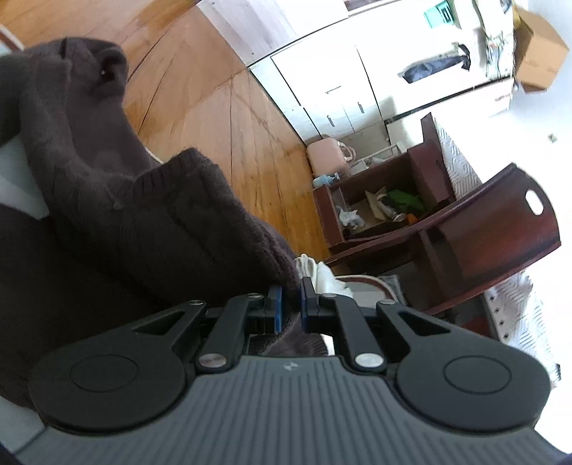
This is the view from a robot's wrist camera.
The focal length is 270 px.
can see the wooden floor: True.
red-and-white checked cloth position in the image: Not found.
